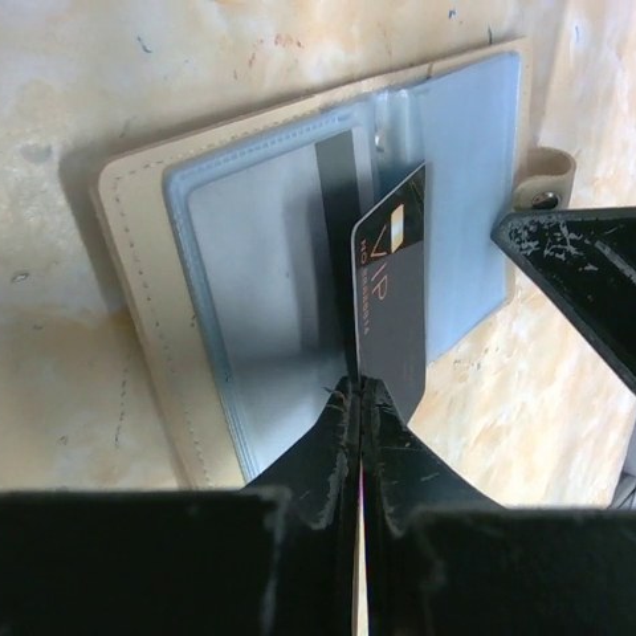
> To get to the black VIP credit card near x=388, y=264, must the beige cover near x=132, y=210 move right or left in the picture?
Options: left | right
right
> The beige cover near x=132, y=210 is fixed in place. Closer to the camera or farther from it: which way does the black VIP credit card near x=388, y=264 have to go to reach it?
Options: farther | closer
closer
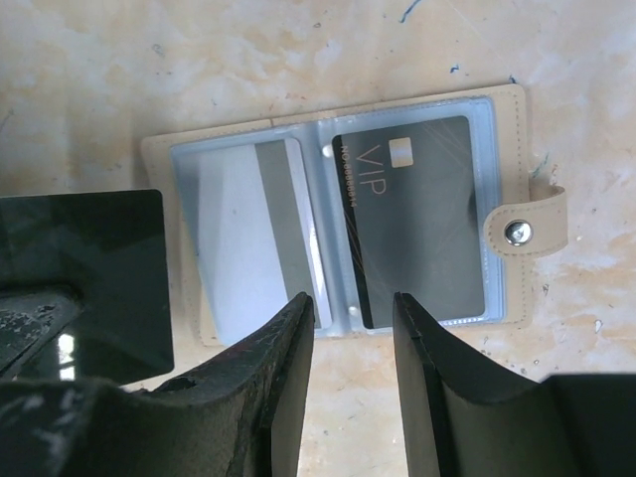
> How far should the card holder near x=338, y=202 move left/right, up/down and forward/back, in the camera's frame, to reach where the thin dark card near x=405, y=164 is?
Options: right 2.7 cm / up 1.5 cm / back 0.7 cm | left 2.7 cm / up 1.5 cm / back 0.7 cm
right 2.7 cm / up 1.5 cm / back 0.7 cm
